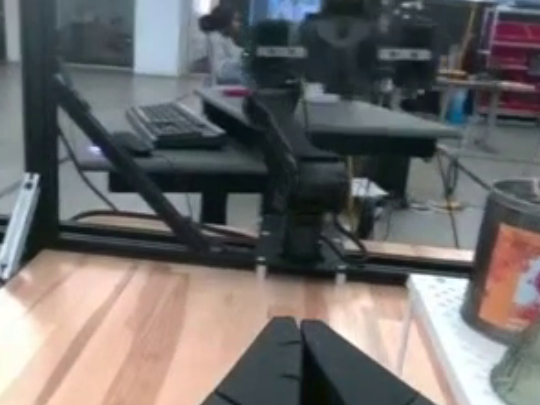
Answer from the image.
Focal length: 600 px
Relative to the camera, pixel x=317, y=76 sits at a depth of 61.7 centimeters.
Between pixel x=432, y=393 and pixel x=323, y=400, the object deeper in the scene is pixel x=432, y=393.
From the camera's viewpoint, the farther of pixel x=368, y=90 and pixel x=509, y=404 is pixel x=368, y=90.
Straight-line distance, pixel x=432, y=393 to pixel x=526, y=68: 485.1 centimeters.
The distance separating pixel x=509, y=404 and pixel x=323, y=400 is roughly 27.6 centimeters.
From the camera's viewpoint, the farther of pixel x=138, y=154 and pixel x=526, y=68 is pixel x=526, y=68.
A string stretched from pixel x=317, y=76 to pixel x=138, y=154 would measure 57.4 centimeters.
